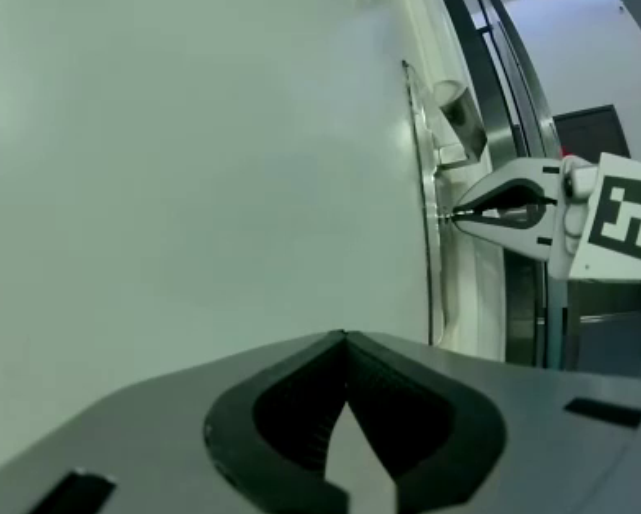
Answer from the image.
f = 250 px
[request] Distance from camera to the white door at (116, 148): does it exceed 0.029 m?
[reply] yes
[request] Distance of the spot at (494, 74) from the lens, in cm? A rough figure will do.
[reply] Its depth is about 44 cm.
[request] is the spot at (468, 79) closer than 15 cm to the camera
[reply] no
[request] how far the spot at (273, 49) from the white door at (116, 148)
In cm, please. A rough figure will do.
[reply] Close to 10 cm.
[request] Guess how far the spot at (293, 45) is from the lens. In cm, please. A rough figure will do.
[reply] Depth: 11 cm.
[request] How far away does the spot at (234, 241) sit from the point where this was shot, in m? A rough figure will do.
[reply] Roughly 0.10 m.
